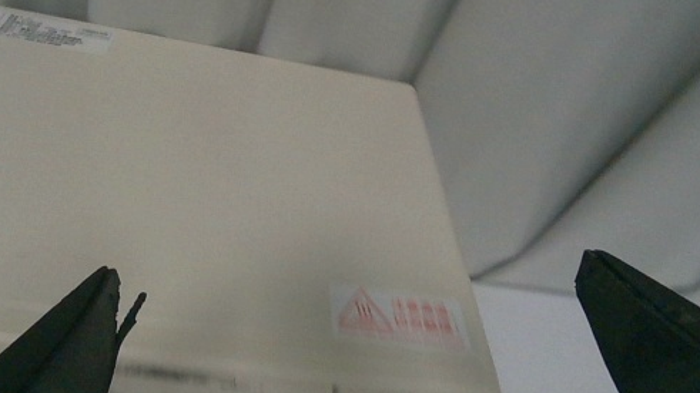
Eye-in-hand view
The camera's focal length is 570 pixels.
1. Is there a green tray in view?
no
2. How much more forward travel do the fingers need to be level with the red warning sticker at pixel (x=401, y=313)? Answer in metres. Just the number.
0.082
